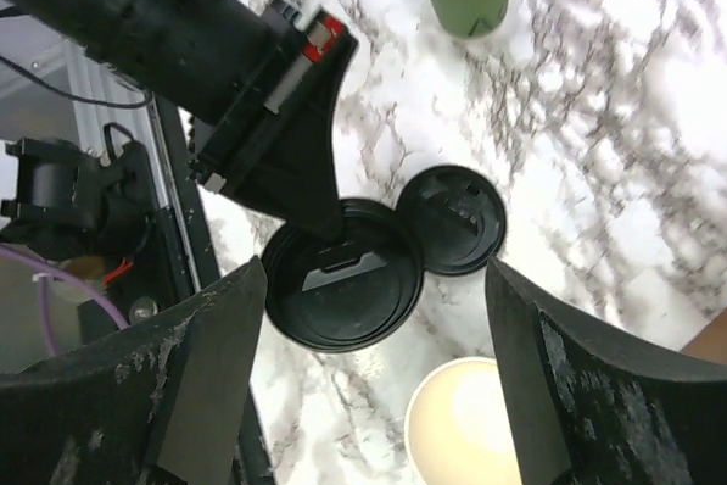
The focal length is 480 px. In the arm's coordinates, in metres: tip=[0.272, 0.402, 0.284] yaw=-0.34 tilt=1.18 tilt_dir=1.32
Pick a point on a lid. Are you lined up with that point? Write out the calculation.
Lid: at (451, 207)
Spot straight below the gripper: (453, 327)
Gap right in the picture ~ 0.004 m
Gap up in the picture ~ 0.097 m
Picture right, in the arm's axes = (cos(yaw), sin(yaw)) = (cos(-0.34), sin(-0.34)) = (0.943, -0.333)
Picture up, in the arm's axes = (-sin(yaw), cos(yaw)) = (0.333, 0.943)
Move = gap right * picture right + gap up * picture up = 0.004 * (0.943, -0.333) + 0.097 * (0.333, 0.943) = (0.036, 0.090) m
Goal = tip + move = (0.272, 0.402) + (0.036, 0.090) = (0.308, 0.492) m
Length of the move = sqrt(0.036**2 + 0.090**2) = 0.097 m
Lined up (within 0.02 m)? 0.097 >= 0.02, so no
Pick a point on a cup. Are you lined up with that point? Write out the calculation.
Cup: at (456, 428)
Spot straight below the gripper: (453, 327)
Gap right in the picture ~ -0.002 m
Gap up in the picture ~ -0.079 m
Picture right, in the arm's axes = (cos(yaw), sin(yaw)) = (cos(-0.34), sin(-0.34)) = (0.943, -0.333)
Picture up, in the arm's axes = (-sin(yaw), cos(yaw)) = (0.333, 0.943)
Move = gap right * picture right + gap up * picture up = -0.002 * (0.943, -0.333) + (-0.079) * (0.333, 0.943) = (-0.028, -0.074) m
Goal = tip + move = (0.272, 0.402) + (-0.028, -0.074) = (0.244, 0.328) m
Length of the move = sqrt((-0.028)**2 + (-0.074)**2) = 0.079 m
Lined up (within 0.02 m)? 0.079 >= 0.02, so no
